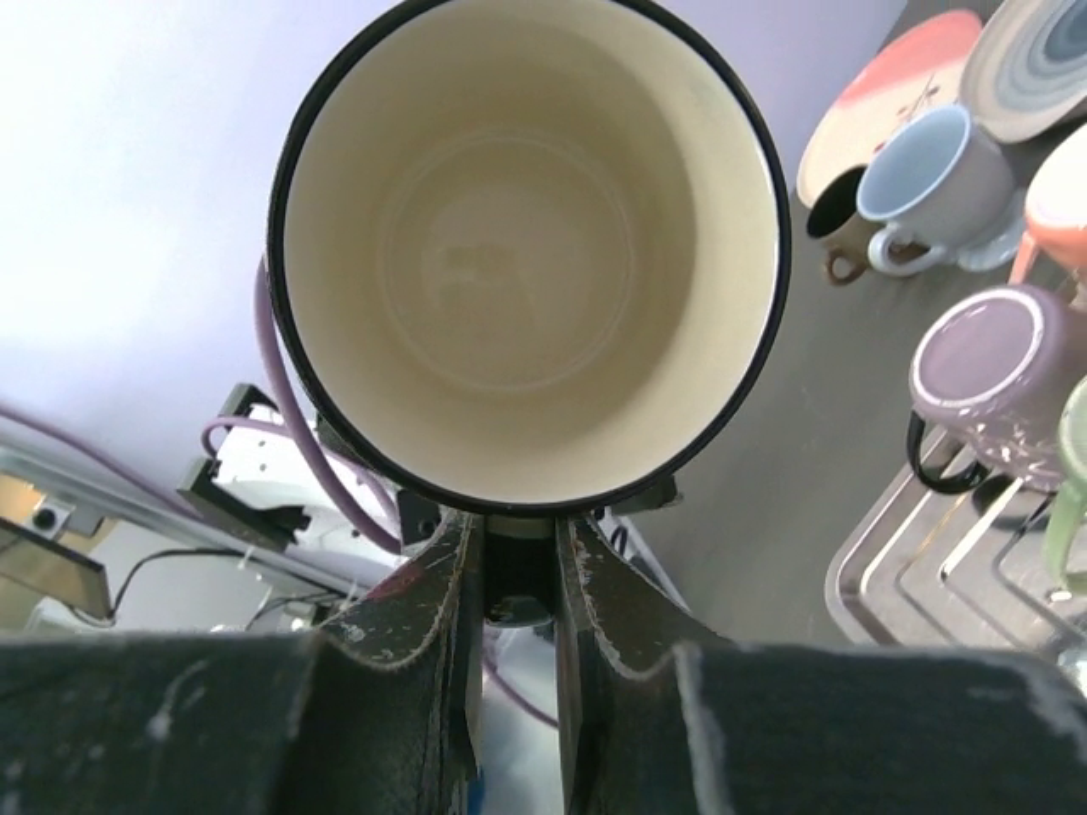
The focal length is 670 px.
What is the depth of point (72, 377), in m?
0.741
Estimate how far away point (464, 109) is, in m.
0.120
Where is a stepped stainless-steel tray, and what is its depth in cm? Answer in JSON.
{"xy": [938, 569], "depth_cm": 40.4}
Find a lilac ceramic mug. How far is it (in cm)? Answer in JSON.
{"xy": [997, 365], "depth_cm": 32.9}
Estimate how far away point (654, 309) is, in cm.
13.8
